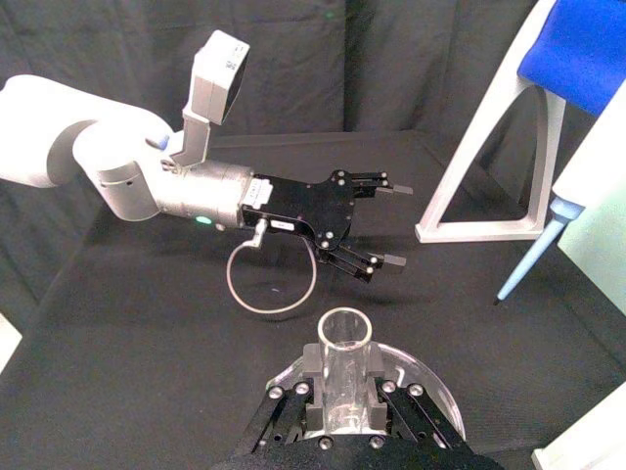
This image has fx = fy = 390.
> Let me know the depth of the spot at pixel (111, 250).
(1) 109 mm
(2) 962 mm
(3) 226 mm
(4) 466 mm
4
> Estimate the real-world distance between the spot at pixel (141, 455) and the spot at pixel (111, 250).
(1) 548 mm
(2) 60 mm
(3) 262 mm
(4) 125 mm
3
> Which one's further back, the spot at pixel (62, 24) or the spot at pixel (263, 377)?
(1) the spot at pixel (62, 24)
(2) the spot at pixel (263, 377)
1
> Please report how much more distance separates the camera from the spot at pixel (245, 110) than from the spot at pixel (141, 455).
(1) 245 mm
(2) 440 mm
2
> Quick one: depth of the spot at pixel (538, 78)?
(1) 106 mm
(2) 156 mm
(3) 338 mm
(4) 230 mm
3
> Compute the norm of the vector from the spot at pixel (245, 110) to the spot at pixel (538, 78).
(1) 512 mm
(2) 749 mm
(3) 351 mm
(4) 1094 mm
1
